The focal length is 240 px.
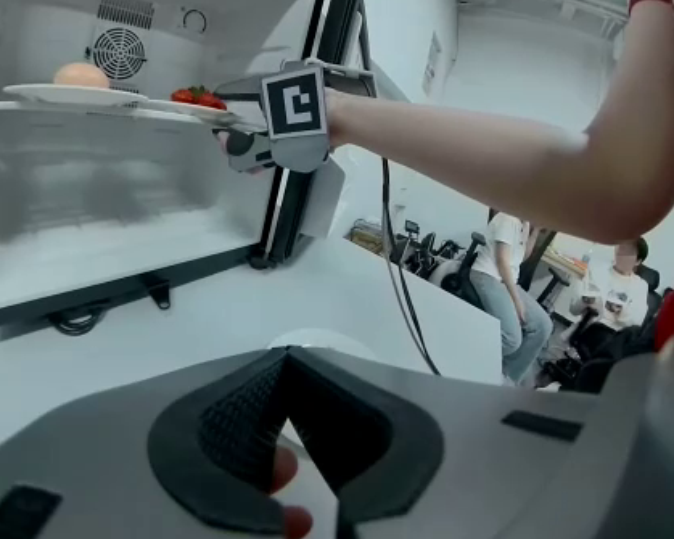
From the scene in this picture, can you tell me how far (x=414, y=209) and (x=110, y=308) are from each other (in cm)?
318.5

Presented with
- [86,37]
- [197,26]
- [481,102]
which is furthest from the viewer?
[481,102]

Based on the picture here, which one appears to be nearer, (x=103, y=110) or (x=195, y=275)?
(x=103, y=110)

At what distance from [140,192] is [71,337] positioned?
288 millimetres

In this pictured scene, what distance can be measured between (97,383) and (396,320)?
413 millimetres

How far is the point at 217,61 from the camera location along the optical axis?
0.982 feet

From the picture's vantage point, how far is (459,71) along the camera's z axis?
2.278 meters

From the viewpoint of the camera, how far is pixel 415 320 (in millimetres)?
433

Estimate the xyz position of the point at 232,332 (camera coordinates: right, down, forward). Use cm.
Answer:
(-12.7, 8.2, 28.4)

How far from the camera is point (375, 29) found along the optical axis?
37.84 inches

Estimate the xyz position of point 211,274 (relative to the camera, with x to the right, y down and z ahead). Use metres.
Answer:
(-0.193, 0.012, 0.346)

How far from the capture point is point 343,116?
187mm

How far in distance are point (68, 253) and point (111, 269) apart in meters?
0.067

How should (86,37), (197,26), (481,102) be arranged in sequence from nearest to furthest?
(86,37) → (197,26) → (481,102)

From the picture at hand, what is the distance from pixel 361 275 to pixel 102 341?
1.459 ft

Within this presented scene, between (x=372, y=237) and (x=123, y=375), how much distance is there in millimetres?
2133

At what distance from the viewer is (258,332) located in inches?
11.83

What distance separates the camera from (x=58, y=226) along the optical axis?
0.195 m

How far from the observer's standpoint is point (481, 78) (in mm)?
2186

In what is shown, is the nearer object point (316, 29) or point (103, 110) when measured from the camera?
point (103, 110)

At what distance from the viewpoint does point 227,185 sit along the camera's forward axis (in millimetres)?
381

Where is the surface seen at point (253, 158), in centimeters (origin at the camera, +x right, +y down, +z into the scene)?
(-7.6, -10.4, 20.2)

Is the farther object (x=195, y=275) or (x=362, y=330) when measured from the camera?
(x=362, y=330)
